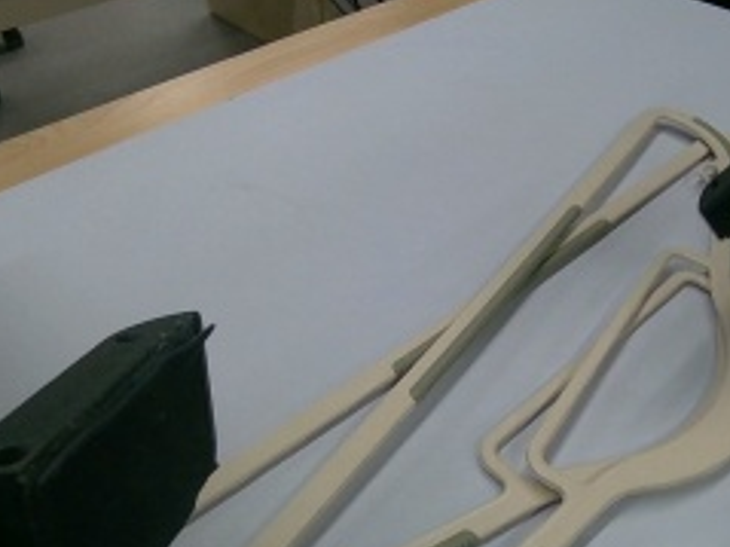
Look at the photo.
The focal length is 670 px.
Let me know how far beyond the spot at column 123, row 435 the spot at column 407, row 502 sits along the viewing direction. In cm, please. Roughly is fine.
~17 cm
Let me know how far beyond the spot at column 557, row 282 the spot at column 209, row 169 sits along the viewing direction. In cm, please. Roughly is fine.
~9 cm
Let me know how far beyond the spot at column 551, row 249 the spot at column 633, row 25 sits along the viewing direction. In cm, please. Roughly is fine.
~19 cm
